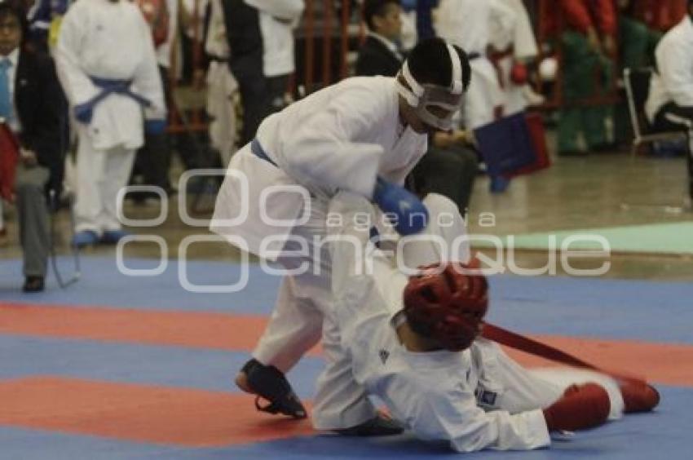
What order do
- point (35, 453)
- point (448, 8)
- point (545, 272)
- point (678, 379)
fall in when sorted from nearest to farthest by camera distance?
1. point (35, 453)
2. point (678, 379)
3. point (545, 272)
4. point (448, 8)

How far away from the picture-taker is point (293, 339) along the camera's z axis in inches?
326

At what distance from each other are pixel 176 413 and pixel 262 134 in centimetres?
124

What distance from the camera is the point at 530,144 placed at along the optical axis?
14.7 meters

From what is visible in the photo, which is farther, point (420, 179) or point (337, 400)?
point (420, 179)

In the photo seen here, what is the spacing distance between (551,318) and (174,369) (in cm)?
250

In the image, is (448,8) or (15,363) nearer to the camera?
(15,363)

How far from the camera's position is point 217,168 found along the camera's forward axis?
18625mm

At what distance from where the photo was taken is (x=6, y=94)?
13352mm

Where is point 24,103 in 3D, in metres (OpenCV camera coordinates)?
(-2.23, -0.87, 13.81)

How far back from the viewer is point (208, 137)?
19.6 m

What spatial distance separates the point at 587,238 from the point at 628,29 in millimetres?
8352

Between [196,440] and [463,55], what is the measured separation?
73.4 inches

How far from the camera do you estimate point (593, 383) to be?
792cm

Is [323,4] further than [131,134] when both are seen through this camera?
Yes

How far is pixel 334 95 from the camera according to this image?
7863 mm

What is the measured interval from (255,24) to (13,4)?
3.29 metres

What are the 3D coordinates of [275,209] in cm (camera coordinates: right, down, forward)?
(-29, -8, 809)

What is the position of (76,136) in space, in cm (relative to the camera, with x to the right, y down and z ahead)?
(-240, -83, 1769)

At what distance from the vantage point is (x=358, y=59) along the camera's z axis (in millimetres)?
13891

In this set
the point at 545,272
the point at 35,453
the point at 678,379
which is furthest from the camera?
the point at 545,272

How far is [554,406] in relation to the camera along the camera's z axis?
7.67m

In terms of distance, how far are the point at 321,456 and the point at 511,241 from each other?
7567 mm
